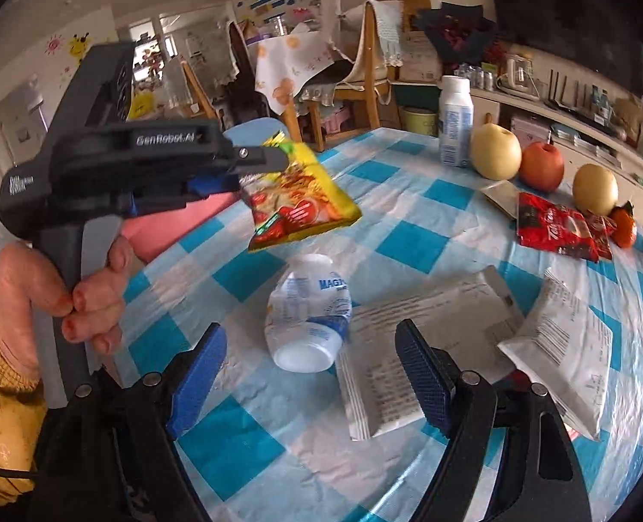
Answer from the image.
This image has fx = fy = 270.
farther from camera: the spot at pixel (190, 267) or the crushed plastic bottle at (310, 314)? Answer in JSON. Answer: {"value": "spot at pixel (190, 267)"}
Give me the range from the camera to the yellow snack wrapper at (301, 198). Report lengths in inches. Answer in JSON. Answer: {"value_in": 6.0}
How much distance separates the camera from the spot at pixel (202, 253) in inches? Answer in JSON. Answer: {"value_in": 10.8}
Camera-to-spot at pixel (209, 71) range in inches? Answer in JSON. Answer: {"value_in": 47.6}
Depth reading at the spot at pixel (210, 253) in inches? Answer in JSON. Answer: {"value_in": 10.6}
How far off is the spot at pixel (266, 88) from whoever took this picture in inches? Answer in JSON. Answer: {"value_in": 42.9}
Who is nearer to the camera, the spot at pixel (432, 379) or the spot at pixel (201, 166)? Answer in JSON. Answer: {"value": "spot at pixel (432, 379)"}
